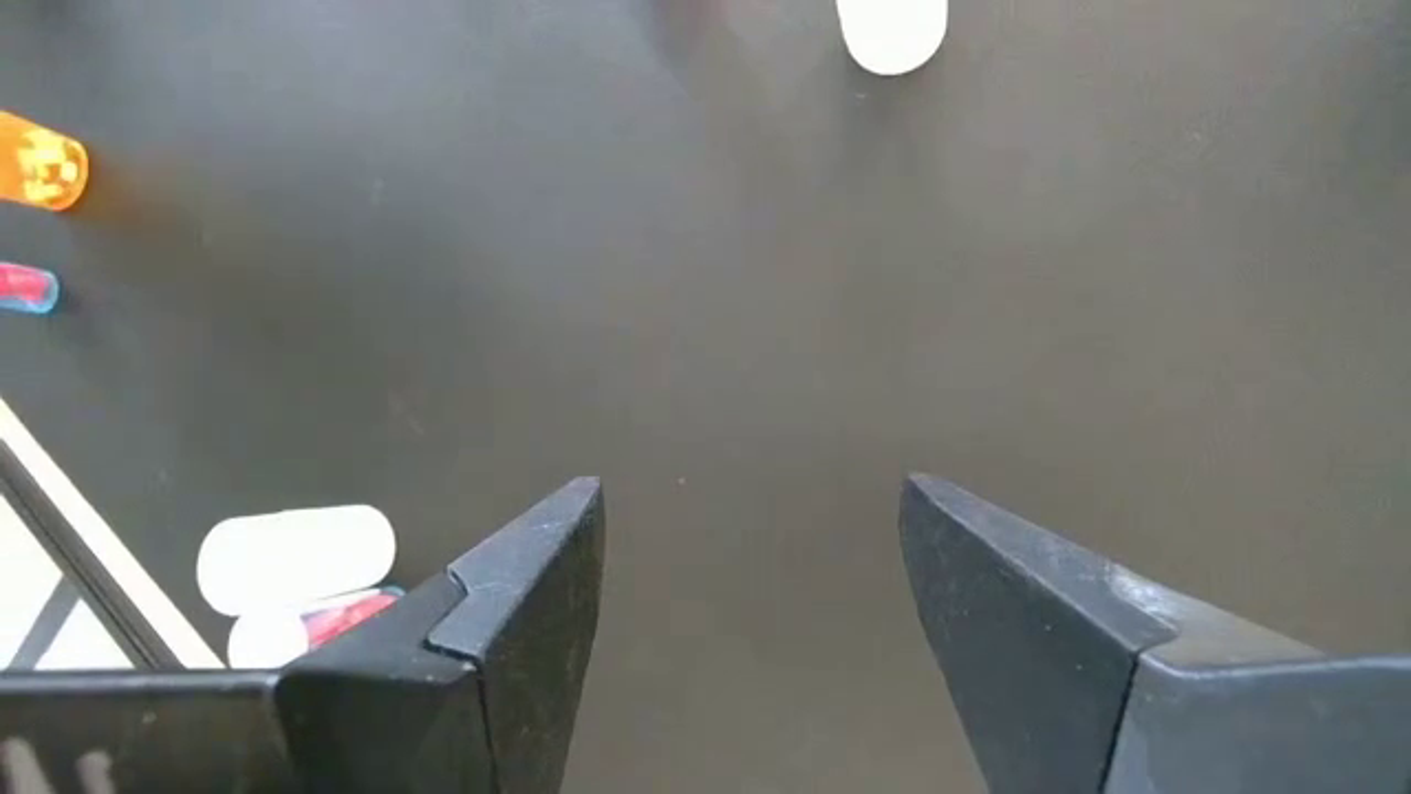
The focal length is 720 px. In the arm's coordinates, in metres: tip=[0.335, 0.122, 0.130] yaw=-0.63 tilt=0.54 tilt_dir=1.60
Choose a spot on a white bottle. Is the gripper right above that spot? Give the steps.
White bottle: at (885, 54)
Spot straight below the gripper: (878, 479)
Error right in the image ≈ 0.005 m
Error up in the image ≈ 0.140 m
Image right, in the arm's axes = (cos(yaw), sin(yaw)) = (cos(-0.63), sin(-0.63)) = (0.808, -0.589)
Image up, in the arm's axes = (-sin(yaw), cos(yaw)) = (0.589, 0.808)
Move = error right · image right + error up · image up = 0.005 · (0.808, -0.589) + 0.140 · (0.589, 0.808) = (0.087, 0.110) m
Target = tip + move = (0.335, 0.122) + (0.087, 0.110) = (0.422, 0.232) m
Length of the move = √(0.087² + 0.110²) = 0.140 m
Lined up (within 0.02 m)? 0.140 ≥ 0.02, so no
